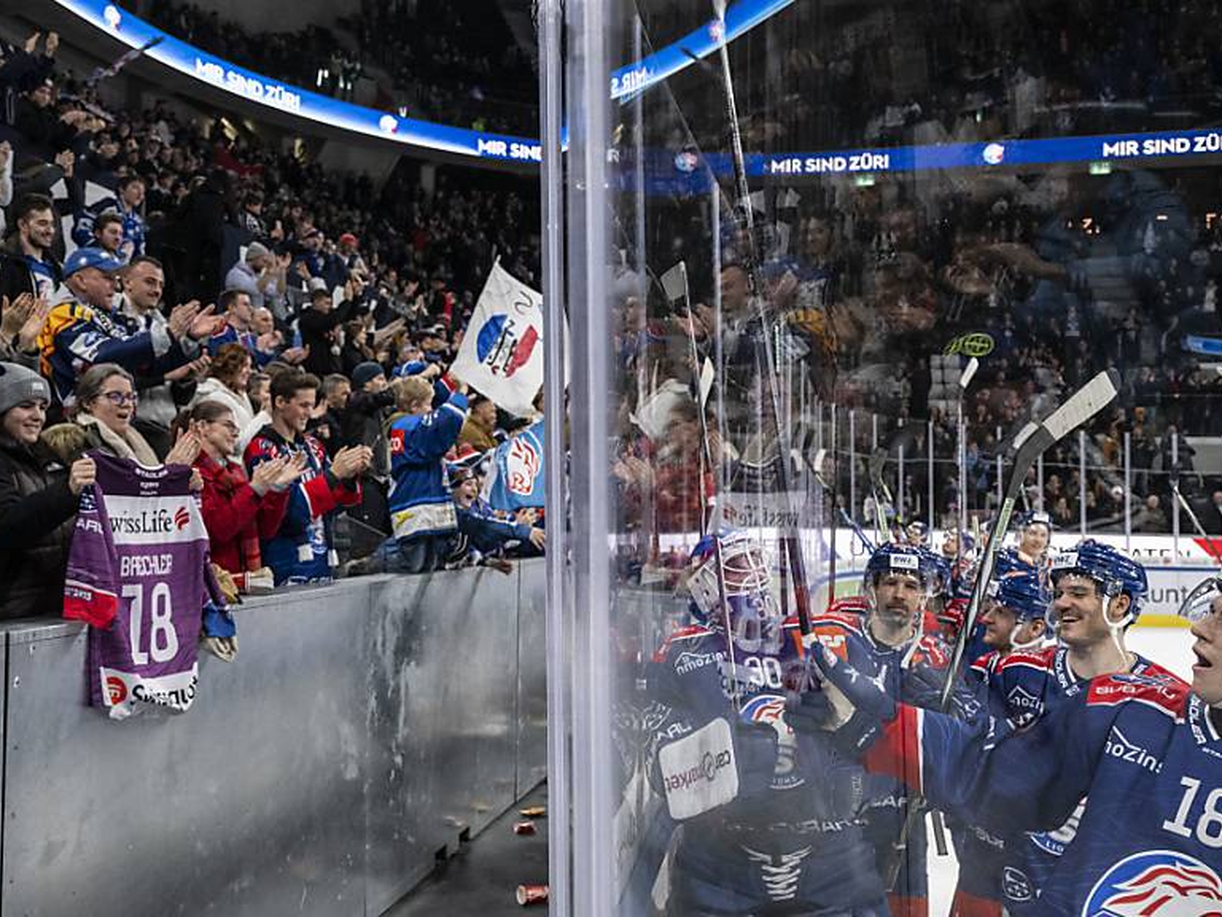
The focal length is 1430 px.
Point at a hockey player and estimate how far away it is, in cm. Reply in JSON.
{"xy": [1066, 674], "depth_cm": 296.8}
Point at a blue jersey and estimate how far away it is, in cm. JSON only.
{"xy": [764, 811], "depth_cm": 313.3}
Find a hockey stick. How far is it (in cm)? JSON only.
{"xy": [1020, 470], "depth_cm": 283.6}
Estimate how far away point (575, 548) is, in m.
3.351
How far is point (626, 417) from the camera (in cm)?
338.6
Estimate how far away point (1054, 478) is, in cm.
283.2
